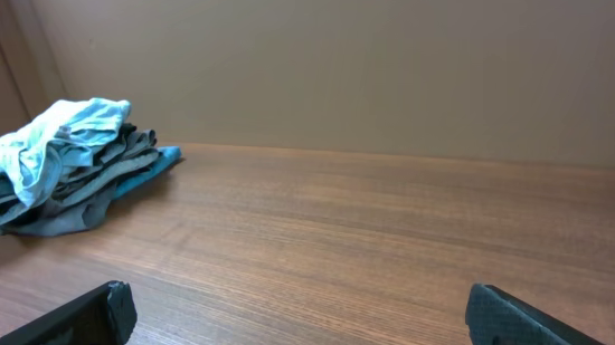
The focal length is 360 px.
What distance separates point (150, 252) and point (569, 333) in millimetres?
457

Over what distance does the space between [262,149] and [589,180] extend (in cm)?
52.9

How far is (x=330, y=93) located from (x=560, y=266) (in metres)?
0.409

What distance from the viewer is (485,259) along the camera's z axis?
0.371 m

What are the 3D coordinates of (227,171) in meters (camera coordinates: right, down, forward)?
(-0.144, -0.002, 0.650)

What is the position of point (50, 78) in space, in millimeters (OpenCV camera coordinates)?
(-671, -245, 924)

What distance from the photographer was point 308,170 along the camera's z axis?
2.002 ft

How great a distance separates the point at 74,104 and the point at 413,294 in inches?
22.99

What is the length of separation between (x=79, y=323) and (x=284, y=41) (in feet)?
1.953

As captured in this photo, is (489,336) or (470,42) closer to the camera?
(489,336)

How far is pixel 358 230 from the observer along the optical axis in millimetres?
442

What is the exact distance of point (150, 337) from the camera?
1.076 ft

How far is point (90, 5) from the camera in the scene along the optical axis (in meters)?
0.751

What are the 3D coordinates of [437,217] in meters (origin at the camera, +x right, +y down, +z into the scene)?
(0.159, 0.055, 0.447)

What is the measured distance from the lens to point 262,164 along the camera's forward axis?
2.157 feet

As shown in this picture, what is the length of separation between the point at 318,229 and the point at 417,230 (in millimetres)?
119

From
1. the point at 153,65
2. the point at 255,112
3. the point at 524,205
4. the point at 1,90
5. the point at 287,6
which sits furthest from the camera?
the point at 1,90

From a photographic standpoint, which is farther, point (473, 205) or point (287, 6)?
point (287, 6)

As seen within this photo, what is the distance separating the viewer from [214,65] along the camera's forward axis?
0.694 m

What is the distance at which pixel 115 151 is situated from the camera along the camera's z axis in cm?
57.6

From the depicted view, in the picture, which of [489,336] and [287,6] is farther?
[287,6]

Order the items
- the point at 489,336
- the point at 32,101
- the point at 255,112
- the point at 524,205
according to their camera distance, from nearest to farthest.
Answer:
the point at 489,336, the point at 524,205, the point at 255,112, the point at 32,101

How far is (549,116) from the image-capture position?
19.84 inches
